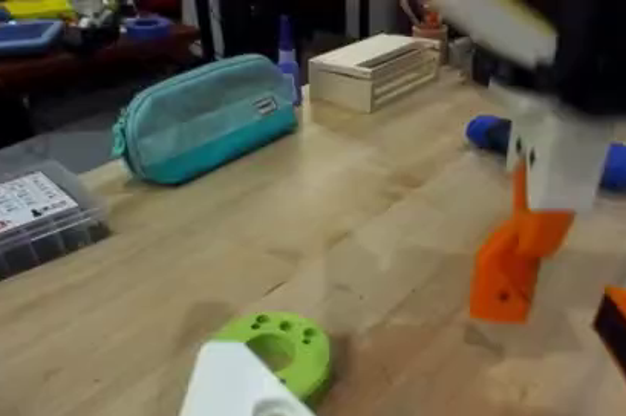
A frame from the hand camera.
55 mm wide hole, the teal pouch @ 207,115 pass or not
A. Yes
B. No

B

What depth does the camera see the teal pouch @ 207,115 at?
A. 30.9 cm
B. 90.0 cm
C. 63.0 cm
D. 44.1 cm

C

